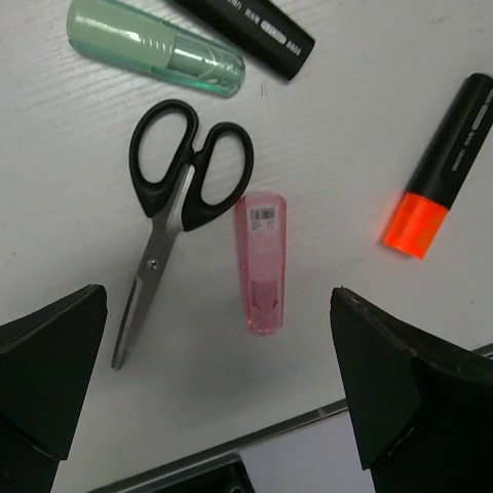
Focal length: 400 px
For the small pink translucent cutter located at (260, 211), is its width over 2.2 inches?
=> No
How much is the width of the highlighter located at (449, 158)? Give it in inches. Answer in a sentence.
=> The highlighter located at (449, 158) measures 1.0 inches across.
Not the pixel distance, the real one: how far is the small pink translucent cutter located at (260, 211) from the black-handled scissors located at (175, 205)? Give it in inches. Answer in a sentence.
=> The estimated distance from the black-handled scissors located at (175, 205) to the small pink translucent cutter located at (260, 211) is 1.8 inches.
